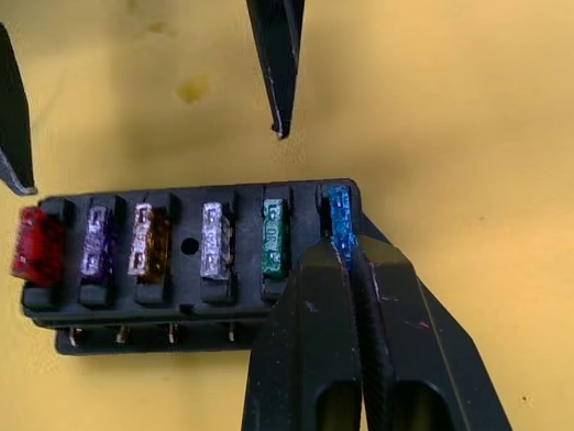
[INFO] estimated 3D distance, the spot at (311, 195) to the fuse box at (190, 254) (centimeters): 4
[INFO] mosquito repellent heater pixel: Mosquito repellent heater not visible.
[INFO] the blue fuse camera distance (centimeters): 10
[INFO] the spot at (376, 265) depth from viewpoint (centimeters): 8
